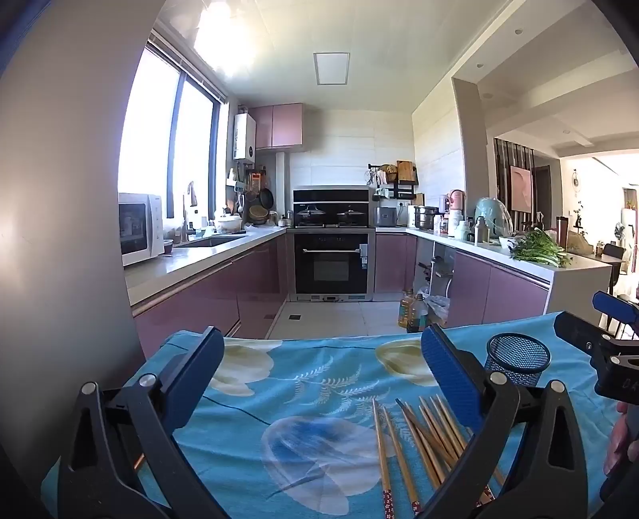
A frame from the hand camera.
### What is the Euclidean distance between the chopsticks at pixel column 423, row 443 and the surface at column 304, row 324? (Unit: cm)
195.8

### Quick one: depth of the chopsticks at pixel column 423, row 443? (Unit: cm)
19.5

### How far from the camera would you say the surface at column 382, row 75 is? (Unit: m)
1.808

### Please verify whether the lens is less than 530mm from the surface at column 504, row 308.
No

